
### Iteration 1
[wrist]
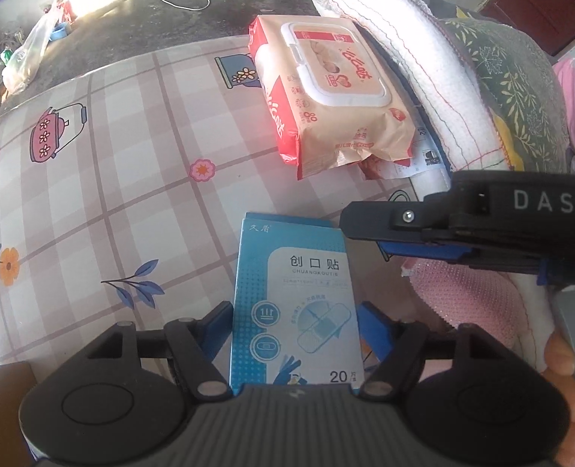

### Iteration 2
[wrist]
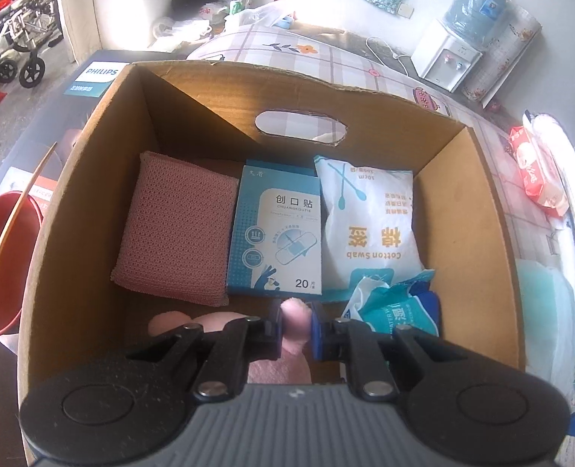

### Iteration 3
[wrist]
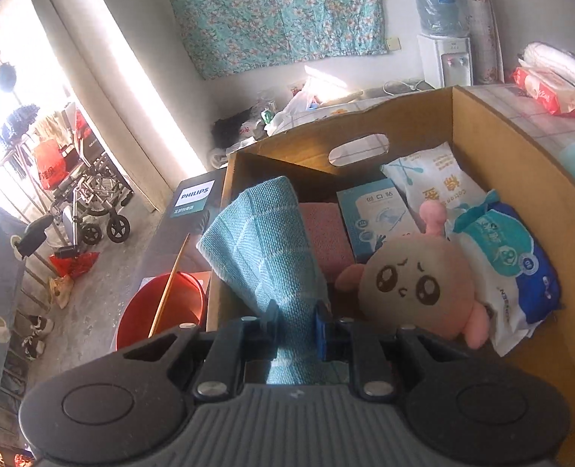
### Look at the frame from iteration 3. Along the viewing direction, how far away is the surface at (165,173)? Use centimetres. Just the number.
156.8

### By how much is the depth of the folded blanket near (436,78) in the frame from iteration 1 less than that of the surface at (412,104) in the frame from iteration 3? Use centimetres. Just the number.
8.3

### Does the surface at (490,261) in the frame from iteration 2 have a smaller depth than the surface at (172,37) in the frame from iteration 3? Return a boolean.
True

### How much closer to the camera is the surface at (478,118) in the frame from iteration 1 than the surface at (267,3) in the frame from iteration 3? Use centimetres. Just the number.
108.1

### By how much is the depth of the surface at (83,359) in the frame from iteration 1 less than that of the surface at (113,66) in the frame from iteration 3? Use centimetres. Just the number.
104.0

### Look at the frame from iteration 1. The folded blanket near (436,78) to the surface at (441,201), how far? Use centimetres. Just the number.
18.3

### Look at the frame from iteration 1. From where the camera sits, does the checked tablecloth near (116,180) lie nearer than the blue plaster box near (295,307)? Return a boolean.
False

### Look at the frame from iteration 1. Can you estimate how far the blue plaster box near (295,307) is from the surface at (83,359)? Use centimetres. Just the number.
10.4

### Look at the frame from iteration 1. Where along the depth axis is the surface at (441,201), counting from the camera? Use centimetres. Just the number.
9.4

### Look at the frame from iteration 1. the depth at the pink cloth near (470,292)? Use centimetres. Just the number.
15.9

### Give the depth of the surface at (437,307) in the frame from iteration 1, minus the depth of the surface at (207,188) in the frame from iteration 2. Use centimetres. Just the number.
-4.2

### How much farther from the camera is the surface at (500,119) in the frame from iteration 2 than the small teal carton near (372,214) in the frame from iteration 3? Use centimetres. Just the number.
109.4

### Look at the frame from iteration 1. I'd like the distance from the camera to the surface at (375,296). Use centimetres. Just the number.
22.0

